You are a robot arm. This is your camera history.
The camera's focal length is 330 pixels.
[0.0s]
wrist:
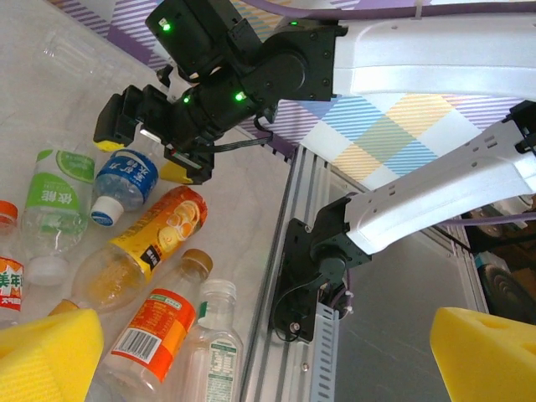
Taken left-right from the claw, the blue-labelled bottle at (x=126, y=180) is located 6 inches to the left.
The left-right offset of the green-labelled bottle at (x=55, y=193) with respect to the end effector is 8 inches to the left.
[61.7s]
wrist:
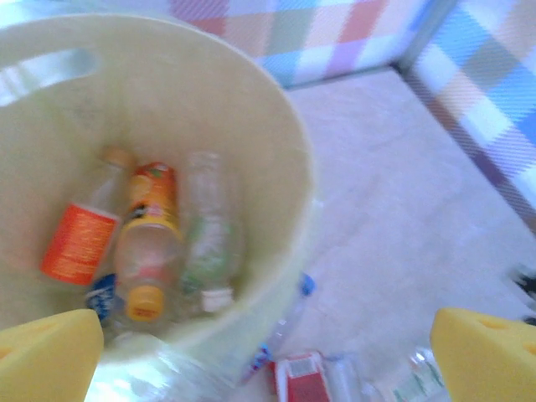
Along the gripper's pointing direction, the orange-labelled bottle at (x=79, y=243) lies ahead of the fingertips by 8 inches.
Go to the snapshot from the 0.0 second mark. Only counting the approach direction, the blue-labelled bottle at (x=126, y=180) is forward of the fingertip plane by 11 inches.
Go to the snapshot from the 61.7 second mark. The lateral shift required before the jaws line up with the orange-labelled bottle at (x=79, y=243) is 7 inches to the left.
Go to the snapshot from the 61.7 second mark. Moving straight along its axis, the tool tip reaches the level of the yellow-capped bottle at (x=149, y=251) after 8 inches.
